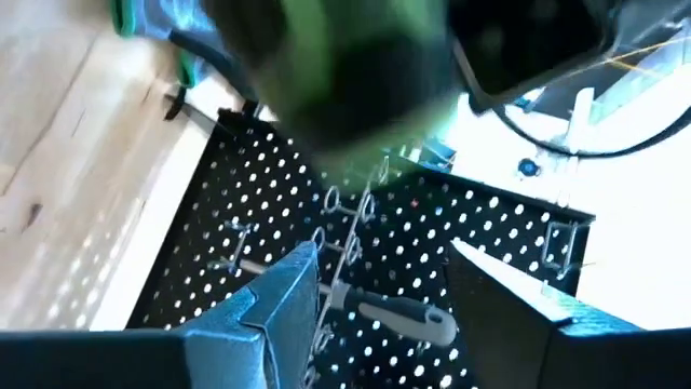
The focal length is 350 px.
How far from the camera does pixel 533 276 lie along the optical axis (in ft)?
1.118

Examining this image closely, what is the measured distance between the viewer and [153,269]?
36.6 cm

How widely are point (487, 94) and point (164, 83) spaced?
312 millimetres

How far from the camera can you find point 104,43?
0.853 ft

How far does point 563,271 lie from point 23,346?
0.385m

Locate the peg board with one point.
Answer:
(454,233)

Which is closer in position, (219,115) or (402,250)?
(402,250)

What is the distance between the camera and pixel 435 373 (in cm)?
32.7

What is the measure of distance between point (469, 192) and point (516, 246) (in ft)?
0.231

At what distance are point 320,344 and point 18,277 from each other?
24.1cm

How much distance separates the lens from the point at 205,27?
0.317 meters

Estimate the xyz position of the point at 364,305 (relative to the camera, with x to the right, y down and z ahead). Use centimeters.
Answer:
(1.0, 9.1, 29.3)

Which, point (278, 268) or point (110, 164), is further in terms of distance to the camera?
point (110, 164)

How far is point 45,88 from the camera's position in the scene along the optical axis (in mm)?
231

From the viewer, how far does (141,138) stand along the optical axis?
0.327m

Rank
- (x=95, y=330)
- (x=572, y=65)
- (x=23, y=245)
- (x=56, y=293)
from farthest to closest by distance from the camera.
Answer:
(x=95, y=330), (x=56, y=293), (x=23, y=245), (x=572, y=65)

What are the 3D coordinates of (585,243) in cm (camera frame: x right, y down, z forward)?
(22.3, 4.6, 33.2)

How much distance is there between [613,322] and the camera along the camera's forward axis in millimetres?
60
